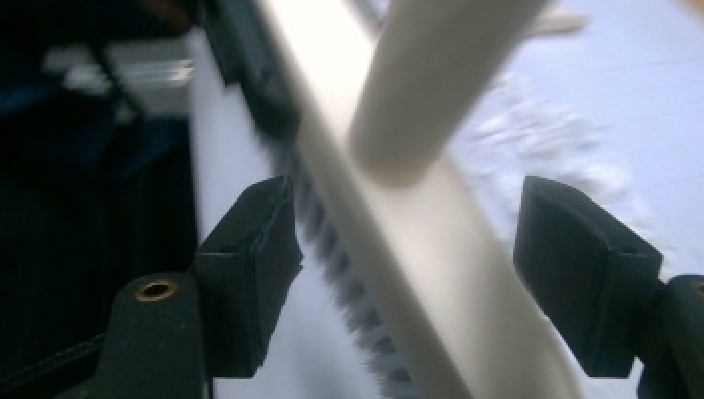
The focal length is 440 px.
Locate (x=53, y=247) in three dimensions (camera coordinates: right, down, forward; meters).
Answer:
(-0.167, 0.027, 0.251)

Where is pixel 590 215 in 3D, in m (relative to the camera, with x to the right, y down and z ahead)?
(0.045, 0.003, 0.080)

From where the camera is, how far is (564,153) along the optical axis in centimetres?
28.7

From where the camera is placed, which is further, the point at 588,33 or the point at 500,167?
the point at 588,33

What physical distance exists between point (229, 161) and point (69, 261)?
105mm

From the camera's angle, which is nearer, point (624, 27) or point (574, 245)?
point (574, 245)

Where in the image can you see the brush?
(420, 257)

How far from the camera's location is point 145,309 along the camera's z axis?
6.5cm

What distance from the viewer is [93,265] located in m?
0.26

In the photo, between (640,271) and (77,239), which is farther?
(77,239)

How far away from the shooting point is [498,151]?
29.4 centimetres

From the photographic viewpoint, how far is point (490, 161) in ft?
0.95

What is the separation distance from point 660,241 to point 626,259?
24.0 centimetres

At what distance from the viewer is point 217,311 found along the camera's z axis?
0.243 feet

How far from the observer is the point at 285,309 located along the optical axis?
0.728 ft

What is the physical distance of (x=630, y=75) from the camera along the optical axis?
0.36m

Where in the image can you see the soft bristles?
[349, 287]

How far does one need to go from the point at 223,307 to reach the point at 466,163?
240 millimetres

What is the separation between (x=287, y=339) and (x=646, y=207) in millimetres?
240
